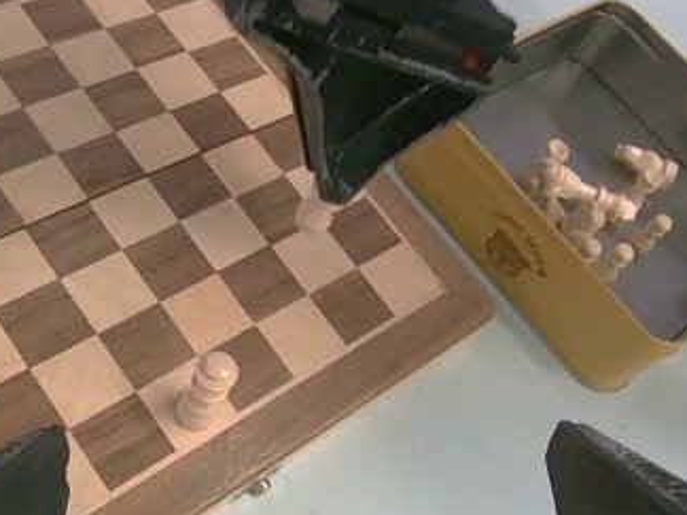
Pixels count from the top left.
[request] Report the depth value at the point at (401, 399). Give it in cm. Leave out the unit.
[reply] 39.6
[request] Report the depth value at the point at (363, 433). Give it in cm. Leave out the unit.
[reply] 38.0
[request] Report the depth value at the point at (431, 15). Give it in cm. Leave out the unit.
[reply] 24.8
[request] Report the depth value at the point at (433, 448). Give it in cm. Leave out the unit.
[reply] 38.8
